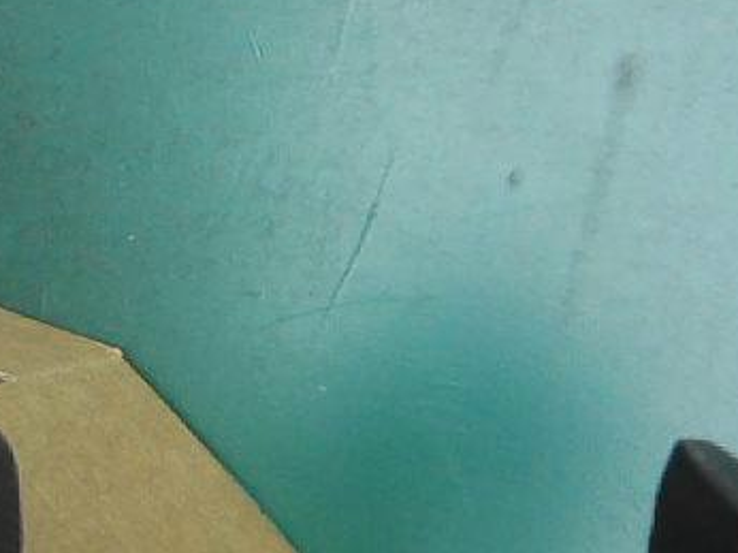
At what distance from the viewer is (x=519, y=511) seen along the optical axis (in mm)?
265

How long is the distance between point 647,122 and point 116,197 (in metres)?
0.137

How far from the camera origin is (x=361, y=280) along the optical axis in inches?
10.60

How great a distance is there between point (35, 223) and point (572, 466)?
15.2 centimetres

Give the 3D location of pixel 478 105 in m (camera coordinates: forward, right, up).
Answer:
(0.268, 0.028, 0.044)

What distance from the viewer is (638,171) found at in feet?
0.868

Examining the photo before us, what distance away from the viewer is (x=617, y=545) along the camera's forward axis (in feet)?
0.862

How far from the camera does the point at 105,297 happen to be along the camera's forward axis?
27.5 cm

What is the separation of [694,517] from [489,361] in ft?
0.509

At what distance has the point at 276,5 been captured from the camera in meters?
0.273

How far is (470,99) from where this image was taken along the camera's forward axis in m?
0.268

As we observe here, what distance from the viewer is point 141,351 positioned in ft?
0.897

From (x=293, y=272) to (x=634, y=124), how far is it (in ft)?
0.306

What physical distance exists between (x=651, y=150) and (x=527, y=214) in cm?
3.4

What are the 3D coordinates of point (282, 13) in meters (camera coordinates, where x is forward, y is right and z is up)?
(0.273, -0.023, 0.069)

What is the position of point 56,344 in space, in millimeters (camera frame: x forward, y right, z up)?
(260, -78, -17)

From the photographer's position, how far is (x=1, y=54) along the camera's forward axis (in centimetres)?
27.9
